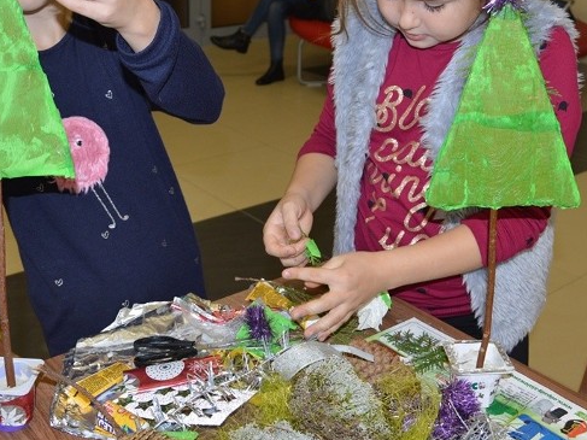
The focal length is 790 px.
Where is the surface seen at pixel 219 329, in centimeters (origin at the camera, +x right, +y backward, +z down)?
(-10, -108, 15)

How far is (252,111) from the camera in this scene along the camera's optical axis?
14.7 ft

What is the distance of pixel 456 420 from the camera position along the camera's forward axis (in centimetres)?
89

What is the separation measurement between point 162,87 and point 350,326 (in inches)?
16.8

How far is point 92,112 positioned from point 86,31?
0.14 metres

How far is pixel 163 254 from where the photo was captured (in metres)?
1.35

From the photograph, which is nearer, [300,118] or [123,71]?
[123,71]

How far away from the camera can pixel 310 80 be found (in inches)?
204

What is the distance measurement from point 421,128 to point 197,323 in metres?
0.46

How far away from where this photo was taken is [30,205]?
129 centimetres

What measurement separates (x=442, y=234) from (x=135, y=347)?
1.48 ft

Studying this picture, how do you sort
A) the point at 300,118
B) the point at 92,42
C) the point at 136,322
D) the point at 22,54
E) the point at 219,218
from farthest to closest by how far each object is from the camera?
the point at 300,118 > the point at 219,218 > the point at 92,42 > the point at 136,322 > the point at 22,54

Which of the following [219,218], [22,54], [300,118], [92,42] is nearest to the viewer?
[22,54]

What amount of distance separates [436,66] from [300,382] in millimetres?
588

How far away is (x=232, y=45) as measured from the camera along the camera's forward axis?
5231 millimetres

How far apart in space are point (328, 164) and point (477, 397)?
1.88ft

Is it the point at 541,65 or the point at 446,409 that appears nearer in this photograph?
the point at 446,409

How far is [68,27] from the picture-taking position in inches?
50.7

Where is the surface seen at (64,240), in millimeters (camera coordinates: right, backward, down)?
(-371, -1295, 32)

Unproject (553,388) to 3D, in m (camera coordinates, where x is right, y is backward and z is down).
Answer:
(0.34, -1.05, 0.22)

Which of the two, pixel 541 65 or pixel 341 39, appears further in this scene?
pixel 341 39

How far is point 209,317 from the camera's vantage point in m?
1.10

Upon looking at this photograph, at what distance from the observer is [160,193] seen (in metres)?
1.34
